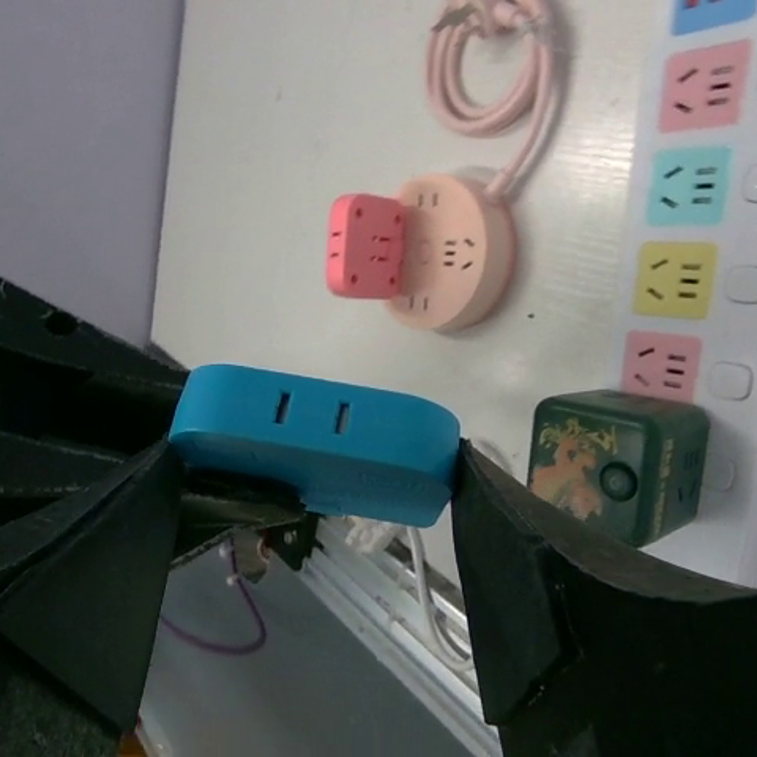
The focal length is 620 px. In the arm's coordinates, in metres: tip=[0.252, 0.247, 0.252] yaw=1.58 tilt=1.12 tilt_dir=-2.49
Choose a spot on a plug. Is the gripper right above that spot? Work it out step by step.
Plug: at (319, 439)
Going straight down, the gripper lands at: (635, 405)
Error right in the picture ≈ 0.017 m (measured in the arm's xy plane; from this camera angle, the point appears left of the landing spot)
Error up in the picture ≈ 0.006 m (measured in the arm's xy plane; from this camera angle, the point appears below the landing spot)
Picture right, in the arm's axes = (cos(yaw), sin(yaw)) = (cos(1.58), sin(1.58)) = (-0.009, 1.000)
Picture up, in the arm's axes = (-sin(yaw), cos(yaw)) = (-1.000, -0.009)
Move = error right × picture right + error up × picture up = 0.017 × (-0.009, 1.000) + 0.006 × (-1.000, -0.009) = (-0.006, 0.017) m
Goal = tip + move = (0.252, 0.247) + (-0.006, 0.017) = (0.246, 0.264) m
Distance to move = √((-0.006)² + 0.017²) = 0.018 m
Lined up (within 0.02 m)? 0.018 < 0.02, so yes
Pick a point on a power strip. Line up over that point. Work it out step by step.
Power strip: at (705, 284)
Going straight down, the gripper lands at: (635, 405)
Error right in the picture ≈ 0.003 m
Error up in the picture ≈ 0.050 m
Picture right, in the arm's axes = (cos(yaw), sin(yaw)) = (cos(1.58), sin(1.58)) = (-0.009, 1.000)
Picture up, in the arm's axes = (-sin(yaw), cos(yaw)) = (-1.000, -0.009)
Move = error right × picture right + error up × picture up = 0.003 × (-0.009, 1.000) + 0.050 × (-1.000, -0.009) = (-0.050, 0.003) m
Goal = tip + move = (0.252, 0.247) + (-0.050, 0.003) = (0.202, 0.250) m
Distance to move = √((-0.050)² + 0.003²) = 0.050 m
Lined up to begin with (within 0.02 m)? 0.050 ≥ 0.02, so no
